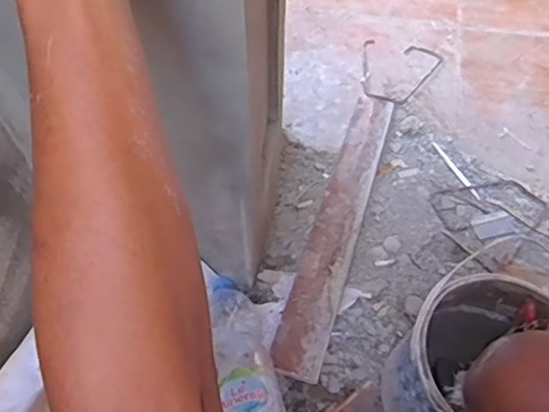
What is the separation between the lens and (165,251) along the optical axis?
0.263 metres

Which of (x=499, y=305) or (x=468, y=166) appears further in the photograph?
(x=468, y=166)

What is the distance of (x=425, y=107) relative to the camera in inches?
43.59

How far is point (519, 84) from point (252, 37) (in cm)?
61.1

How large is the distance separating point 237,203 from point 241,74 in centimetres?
20.7

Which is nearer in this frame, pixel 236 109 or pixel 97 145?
pixel 97 145

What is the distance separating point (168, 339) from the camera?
24.9 centimetres

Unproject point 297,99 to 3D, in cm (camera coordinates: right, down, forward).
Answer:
(4.4, -20.4, 112.5)

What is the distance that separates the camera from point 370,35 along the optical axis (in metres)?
1.218

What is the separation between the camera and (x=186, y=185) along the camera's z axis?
0.659m

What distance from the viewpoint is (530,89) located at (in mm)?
1118

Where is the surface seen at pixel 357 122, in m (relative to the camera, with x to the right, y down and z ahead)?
(0.150, -0.151, 1.062)

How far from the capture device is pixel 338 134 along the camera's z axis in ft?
3.530

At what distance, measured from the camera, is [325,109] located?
111.4cm

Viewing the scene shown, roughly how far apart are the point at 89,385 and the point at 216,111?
14.33 inches

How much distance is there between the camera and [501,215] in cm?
91.7

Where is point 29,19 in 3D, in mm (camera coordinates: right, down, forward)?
(-111, -85, 263)

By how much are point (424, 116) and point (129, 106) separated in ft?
2.942

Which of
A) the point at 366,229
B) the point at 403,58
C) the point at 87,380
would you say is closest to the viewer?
the point at 87,380

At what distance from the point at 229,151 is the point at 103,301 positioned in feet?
1.248

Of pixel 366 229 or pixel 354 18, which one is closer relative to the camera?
pixel 366 229

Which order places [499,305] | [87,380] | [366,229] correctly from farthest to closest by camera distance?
[366,229], [499,305], [87,380]

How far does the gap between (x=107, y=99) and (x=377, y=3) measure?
3.684 feet
